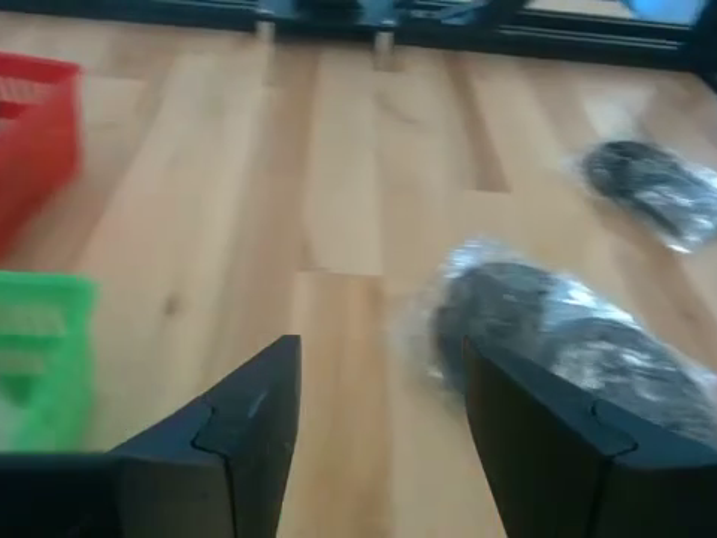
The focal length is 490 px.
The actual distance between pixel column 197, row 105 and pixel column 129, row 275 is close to 168 millimeters.
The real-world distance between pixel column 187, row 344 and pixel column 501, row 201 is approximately 207 millimeters.
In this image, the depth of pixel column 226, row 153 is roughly 315 millimeters.
